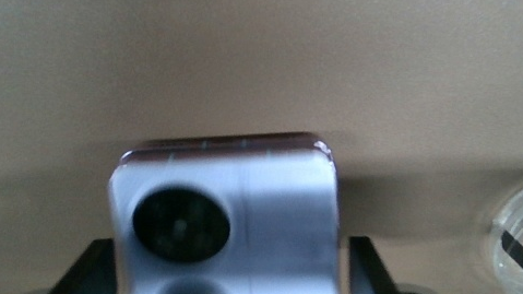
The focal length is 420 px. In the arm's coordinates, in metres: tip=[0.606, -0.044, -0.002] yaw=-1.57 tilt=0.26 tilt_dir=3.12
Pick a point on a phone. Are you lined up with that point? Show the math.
Phone: at (225, 220)
Spot straight below the gripper: (232, 247)
Offset right in the picture ≈ -0.001 m
Offset up in the picture ≈ 0.026 m
Picture right, in the arm's axes = (cos(yaw), sin(yaw)) = (cos(-1.57), sin(-1.57)) = (0.001, -1.000)
Picture up, in the arm's axes = (-sin(yaw), cos(yaw)) = (1.000, 0.001)
Move = offset right × picture right + offset up × picture up = -0.001 × (0.001, -1.000) + 0.026 × (1.000, 0.001) = (0.026, 0.001) m
Target = tip + move = (0.606, -0.044) + (0.026, 0.001) = (0.632, -0.043) m
Length of the move = √(0.026² + 0.001²) = 0.026 m
Lined up (within 0.02 m)? 0.026 ≥ 0.02, so no
